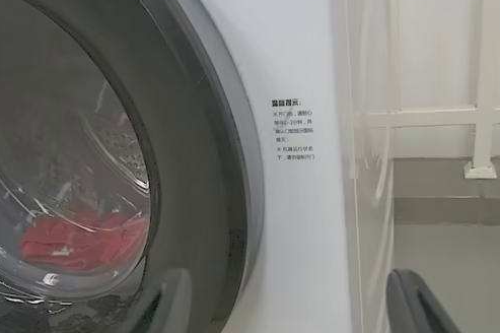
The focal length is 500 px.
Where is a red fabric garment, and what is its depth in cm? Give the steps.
Pixel: (81, 242)
Endpoints: (83, 211), (83, 270)
Apparent size = 270 - 211 = 59 px
Real size ~ 6.5 cm
Distance = focal length * real size / apparent size = 500 * 6.5 / 59 = 55.1 cm
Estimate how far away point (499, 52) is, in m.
1.04
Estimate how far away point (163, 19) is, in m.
0.30
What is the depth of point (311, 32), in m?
0.33
